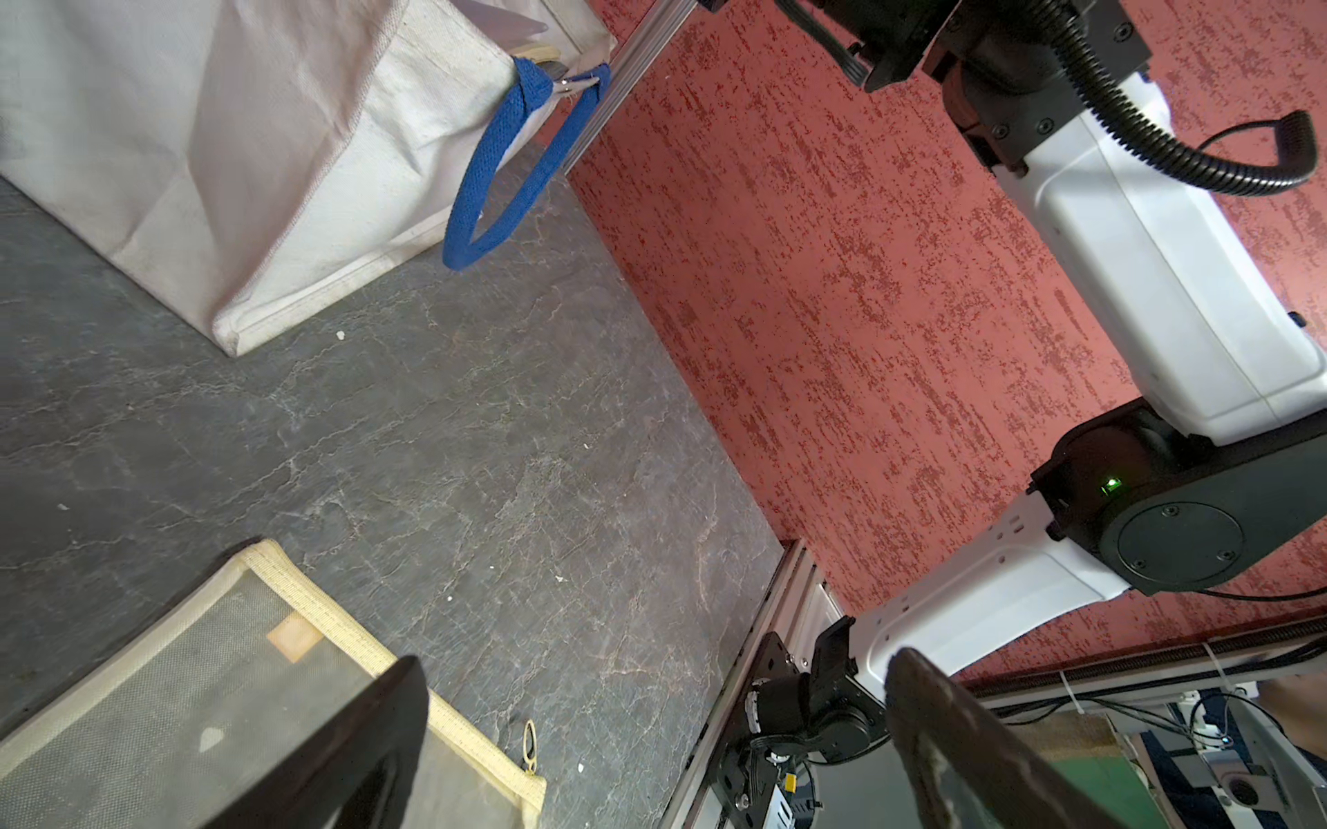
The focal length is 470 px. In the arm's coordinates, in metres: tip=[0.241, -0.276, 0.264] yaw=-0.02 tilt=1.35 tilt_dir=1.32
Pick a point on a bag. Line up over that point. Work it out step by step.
Bag: at (246, 142)
Going straight down, the gripper lands at: (283, 804)
Offset right in the image ≈ -0.167 m
Offset up in the image ≈ 0.227 m
Image right, in the arm's axes = (cos(yaw), sin(yaw)) = (cos(-0.02), sin(-0.02)) = (1.000, -0.020)
Image up, in the arm's axes = (-sin(yaw), cos(yaw)) = (0.020, 1.000)
Move = offset right * image right + offset up * image up = -0.167 * (1.000, -0.020) + 0.227 * (0.020, 1.000) = (-0.162, 0.230) m
Target = tip + move = (0.241, -0.276) + (-0.162, 0.230) = (0.079, -0.046) m
Distance to move = sqrt((-0.162)^2 + 0.230^2) = 0.281 m
Lined up before the move (within 0.02 m)? 0.281 >= 0.02, so no
